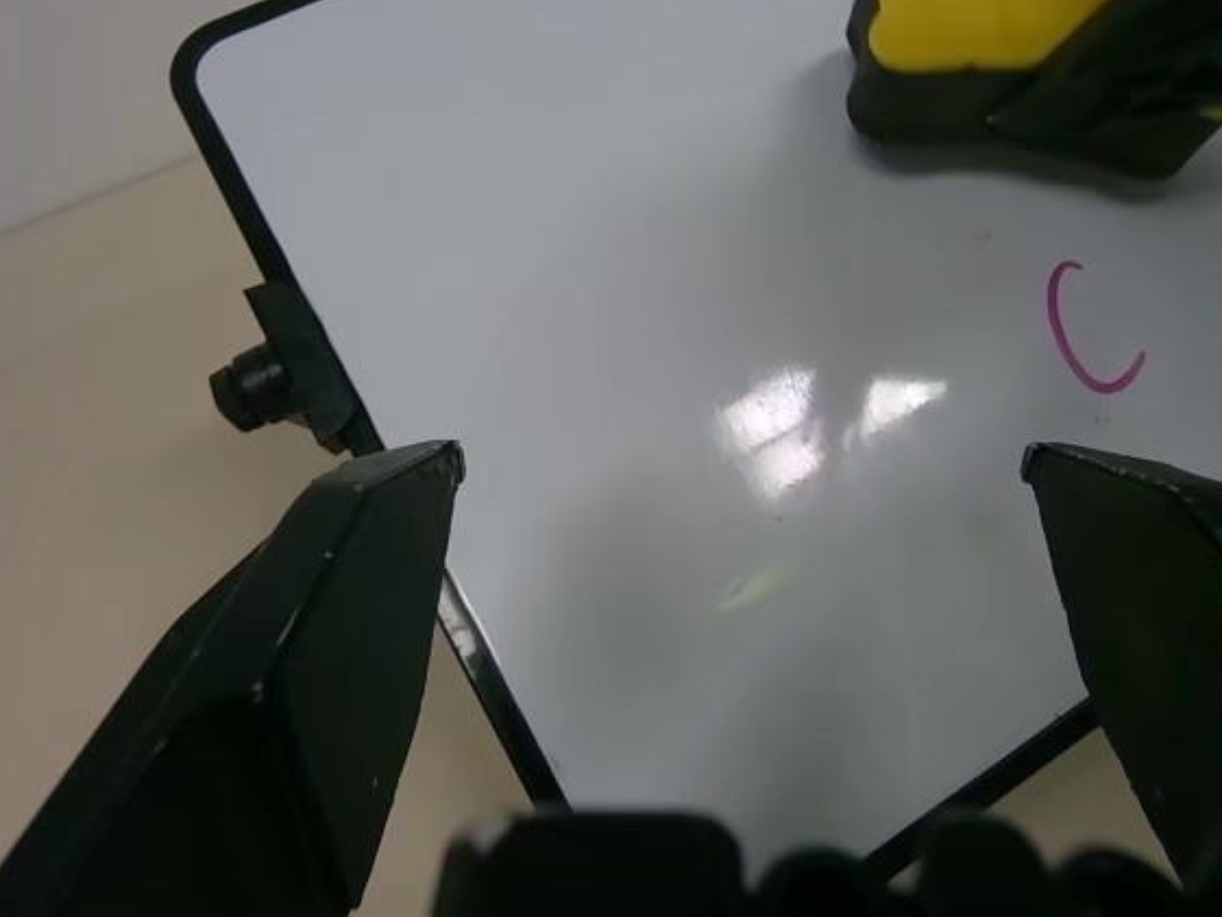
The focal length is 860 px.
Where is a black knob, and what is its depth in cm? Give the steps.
Location: (262, 386)
Opposite edges: (223, 412), (284, 371)
Span in the image = √((284 − 223)² + (412 − 371)²) = 73 px
Actual span ≈ 1.3 cm
Distance = focal length × actual span ÷ span in the image = 860 × 1.3 ÷ 73 = 15.3 cm
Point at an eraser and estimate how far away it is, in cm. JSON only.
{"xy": [970, 14], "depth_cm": 15.0}
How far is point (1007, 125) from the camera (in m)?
0.156
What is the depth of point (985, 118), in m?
0.159
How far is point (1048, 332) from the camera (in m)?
0.167
